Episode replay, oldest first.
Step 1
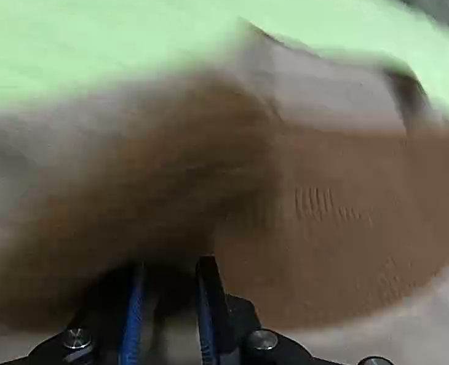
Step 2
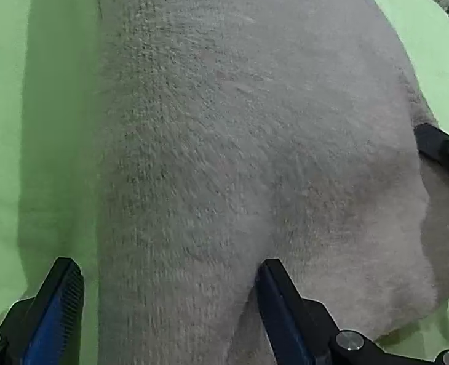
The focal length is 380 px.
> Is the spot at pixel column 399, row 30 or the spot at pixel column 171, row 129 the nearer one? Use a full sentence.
In the depth comparison of the spot at pixel column 399, row 30 and the spot at pixel column 171, row 129, the closer one is the spot at pixel column 171, row 129.
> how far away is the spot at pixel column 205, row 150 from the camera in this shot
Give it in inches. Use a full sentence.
In this image, the depth of the spot at pixel column 205, row 150 is roughly 3.8 inches.
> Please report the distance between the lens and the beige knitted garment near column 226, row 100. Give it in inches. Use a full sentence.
The estimated depth of the beige knitted garment near column 226, row 100 from the camera is 4.0 inches.
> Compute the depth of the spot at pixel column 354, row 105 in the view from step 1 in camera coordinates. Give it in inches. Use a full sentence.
The range from the camera to the spot at pixel column 354, row 105 in the view from step 1 is 8.6 inches.
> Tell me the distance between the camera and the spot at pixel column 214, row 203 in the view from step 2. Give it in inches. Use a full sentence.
The distance from the camera to the spot at pixel column 214, row 203 in the view from step 2 comes out to 3.8 inches.
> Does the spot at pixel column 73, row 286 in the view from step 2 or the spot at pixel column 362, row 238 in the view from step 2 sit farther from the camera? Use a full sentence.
Out of the spot at pixel column 73, row 286 in the view from step 2 and the spot at pixel column 362, row 238 in the view from step 2, the one further from the camera is the spot at pixel column 362, row 238 in the view from step 2.
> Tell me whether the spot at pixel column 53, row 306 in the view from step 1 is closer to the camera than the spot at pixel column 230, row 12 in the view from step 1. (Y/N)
Y
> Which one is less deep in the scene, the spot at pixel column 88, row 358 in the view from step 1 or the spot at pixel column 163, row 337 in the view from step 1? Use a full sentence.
Between the spot at pixel column 163, row 337 in the view from step 1 and the spot at pixel column 88, row 358 in the view from step 1, the nearer to the camera turns out to be the spot at pixel column 88, row 358 in the view from step 1.
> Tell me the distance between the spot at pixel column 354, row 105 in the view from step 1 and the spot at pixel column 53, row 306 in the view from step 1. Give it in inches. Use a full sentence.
The spot at pixel column 354, row 105 in the view from step 1 and the spot at pixel column 53, row 306 in the view from step 1 sit about 7.6 inches from each other.
